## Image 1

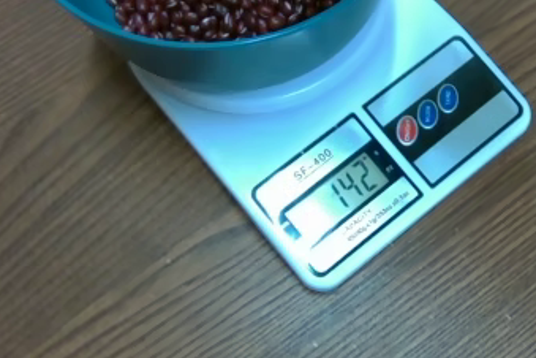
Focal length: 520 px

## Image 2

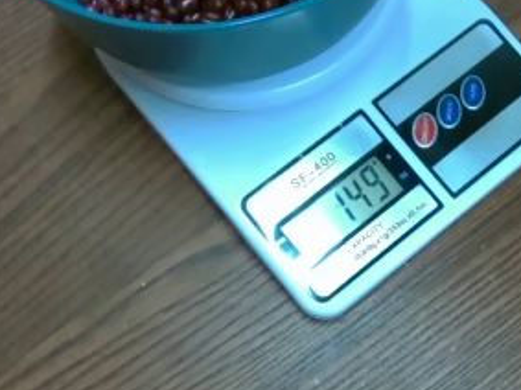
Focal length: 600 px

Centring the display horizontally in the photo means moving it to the left.
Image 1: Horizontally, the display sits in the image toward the right.
